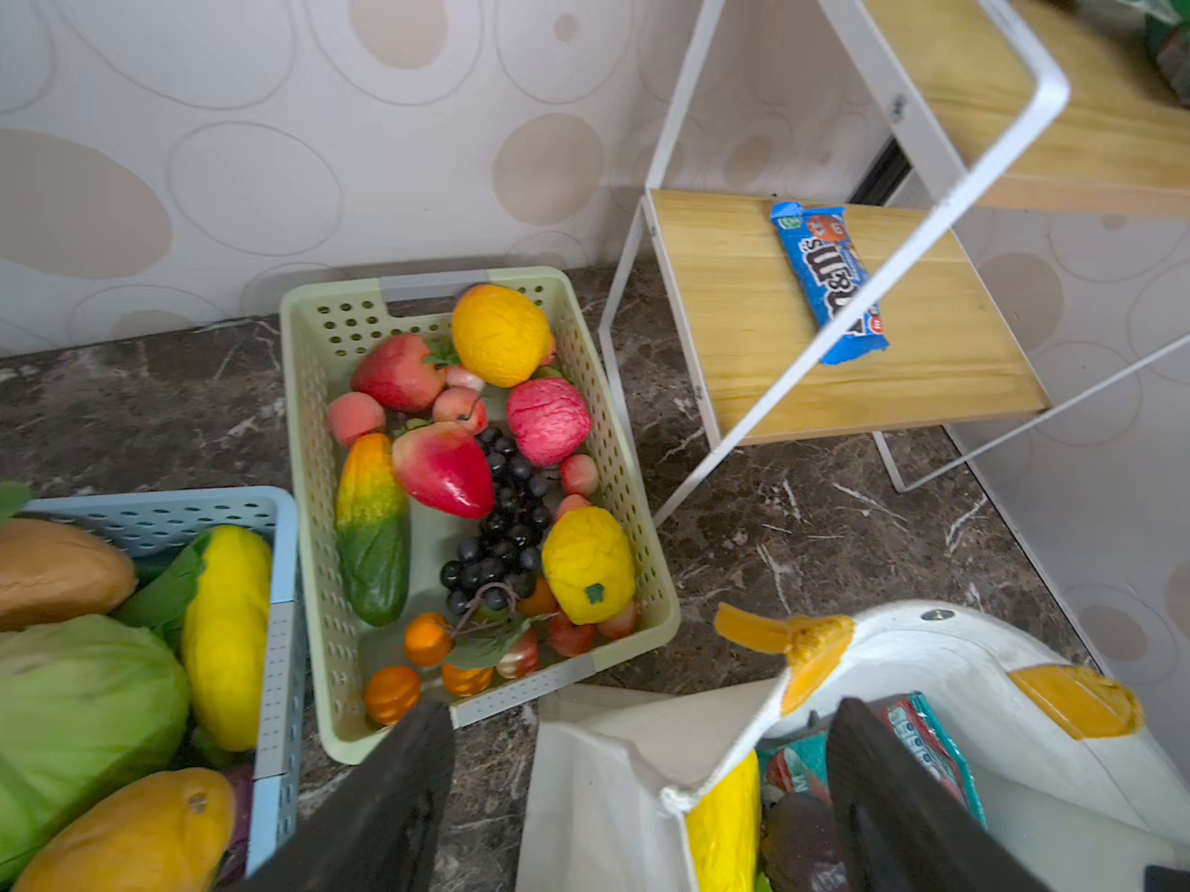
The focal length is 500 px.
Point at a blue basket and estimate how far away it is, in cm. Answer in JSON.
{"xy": [146, 522], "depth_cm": 29.3}
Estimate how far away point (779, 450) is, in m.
0.508
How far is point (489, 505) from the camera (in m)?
0.357
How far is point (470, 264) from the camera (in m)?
0.500
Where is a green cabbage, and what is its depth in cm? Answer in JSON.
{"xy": [56, 704], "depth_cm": 21.9}
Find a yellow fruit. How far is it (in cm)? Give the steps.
Pixel: (497, 320)
Endpoints: (459, 302), (538, 366)
Apparent size = √((538 - 459)² + (366 - 302)²) = 102 px
True size ≈ 7.3 cm
Distance = focal length · true size / apparent size = 500 · 7.3 / 102 = 35.8 cm
